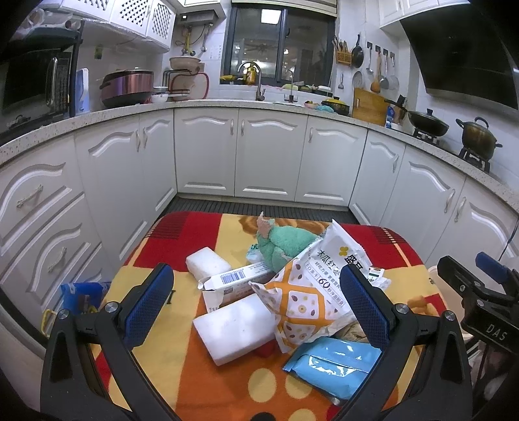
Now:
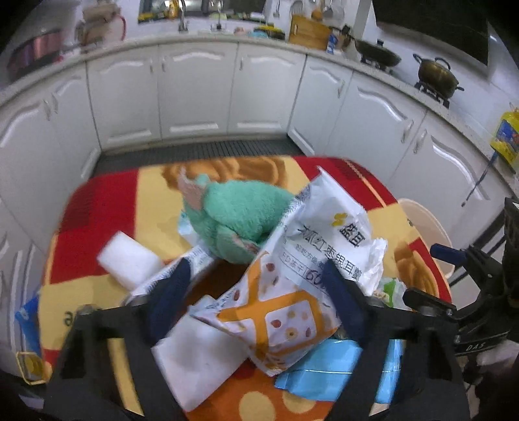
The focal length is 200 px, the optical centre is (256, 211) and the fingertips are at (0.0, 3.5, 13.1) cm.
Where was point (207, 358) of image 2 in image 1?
[245, 326]
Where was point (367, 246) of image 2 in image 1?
[365, 274]
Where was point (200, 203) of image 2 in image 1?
[268, 234]
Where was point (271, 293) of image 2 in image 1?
[296, 282]
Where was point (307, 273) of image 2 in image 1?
[319, 279]
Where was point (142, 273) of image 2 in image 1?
[218, 271]
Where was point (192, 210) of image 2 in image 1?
[262, 238]
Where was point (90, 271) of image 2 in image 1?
[173, 267]
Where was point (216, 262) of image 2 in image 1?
[268, 274]
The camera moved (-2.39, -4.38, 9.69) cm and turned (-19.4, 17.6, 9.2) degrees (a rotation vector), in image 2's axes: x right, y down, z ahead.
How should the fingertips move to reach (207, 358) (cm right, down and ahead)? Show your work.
Same point in image 1: (245, 326)
Lens distortion: too large to triangulate
Depth ≈ 11.1 cm
Right of the camera ≈ -3.5 cm
Down from the camera ≈ 10.5 cm
Offset = (right, down, depth) − fingertips = (-3.5, 10.5, 11.1) − (0.0, 3.5, 13.1) = (-3.5, 7.0, -2.0) cm
If I closed now, would that point be between the fingertips? no
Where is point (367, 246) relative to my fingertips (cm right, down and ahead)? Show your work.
Same point in image 1: (365, 274)
Lens distortion: too large to triangulate
Depth ≈ 13.2 cm
Right of the camera ≈ 8.3 cm
Down from the camera ≈ 2.7 cm
Offset = (right, down, depth) − fingertips = (8.3, 2.7, 13.2) − (0.0, 3.5, 13.1) = (8.3, -0.8, 0.1) cm
If I closed now, would that point be between the fingertips? no
